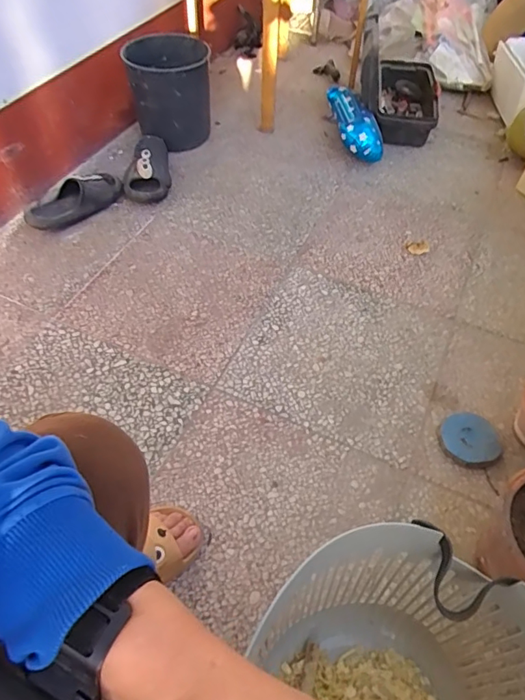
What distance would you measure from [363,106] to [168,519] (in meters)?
1.38

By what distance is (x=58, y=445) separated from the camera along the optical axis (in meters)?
0.31

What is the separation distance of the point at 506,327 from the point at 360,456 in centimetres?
49.6

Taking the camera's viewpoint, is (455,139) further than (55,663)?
Yes

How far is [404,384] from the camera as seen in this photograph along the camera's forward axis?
39.36 inches

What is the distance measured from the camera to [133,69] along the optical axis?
1320 millimetres

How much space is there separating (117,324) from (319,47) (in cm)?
168.4

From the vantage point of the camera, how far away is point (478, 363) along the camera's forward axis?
40.89 inches

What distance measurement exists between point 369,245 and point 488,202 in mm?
431

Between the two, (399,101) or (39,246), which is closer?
(39,246)

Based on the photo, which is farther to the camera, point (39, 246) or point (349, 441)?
point (39, 246)

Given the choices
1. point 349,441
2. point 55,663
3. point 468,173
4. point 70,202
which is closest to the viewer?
point 55,663

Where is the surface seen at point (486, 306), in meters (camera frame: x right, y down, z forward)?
(0.531, -0.102, 1.146)

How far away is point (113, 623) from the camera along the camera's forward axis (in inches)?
9.39

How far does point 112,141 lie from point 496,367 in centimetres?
125.8

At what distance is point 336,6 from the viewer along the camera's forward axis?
2.42m

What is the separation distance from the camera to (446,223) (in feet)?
4.43

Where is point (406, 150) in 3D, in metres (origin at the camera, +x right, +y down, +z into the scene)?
(0.469, -0.649, 1.578)

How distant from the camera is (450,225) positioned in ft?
4.41

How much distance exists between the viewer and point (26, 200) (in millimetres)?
1284

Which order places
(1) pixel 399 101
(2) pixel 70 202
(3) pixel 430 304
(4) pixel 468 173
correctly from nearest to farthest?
(3) pixel 430 304 < (2) pixel 70 202 < (4) pixel 468 173 < (1) pixel 399 101

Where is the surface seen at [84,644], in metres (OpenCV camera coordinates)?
(-0.086, 0.142, 0.234)

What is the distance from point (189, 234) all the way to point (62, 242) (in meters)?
0.32
